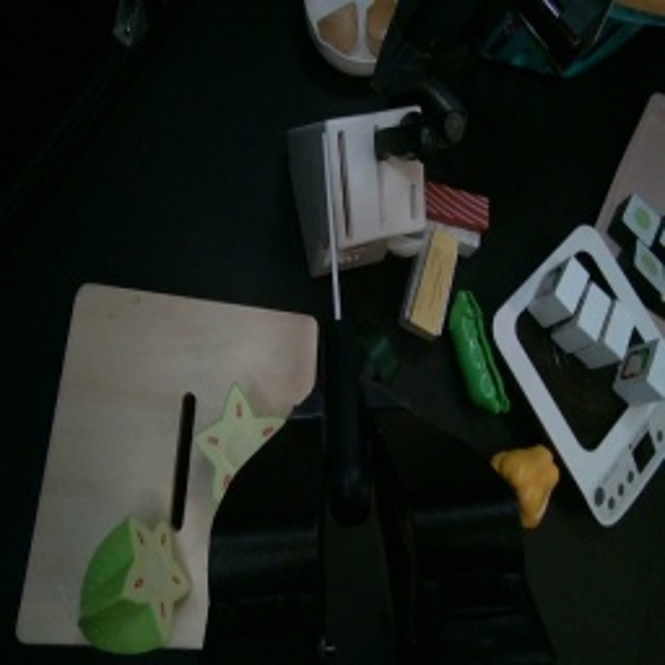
Is the green vegetable @ column 471, row 351 in front of the wooden board @ column 157, row 390, as seen from the camera? Return a boolean.
False

Is the surface at column 590, row 510 in front of the holder @ column 362, row 177, as seen from the camera? Return a boolean.
False

Is the surface at column 175, row 125 in front of the surface at column 375, row 175, as seen from the camera? Return a boolean.
False

Is the surface at column 74, row 274 in front of the surface at column 466, row 279, as seen from the camera? Return a boolean.
True

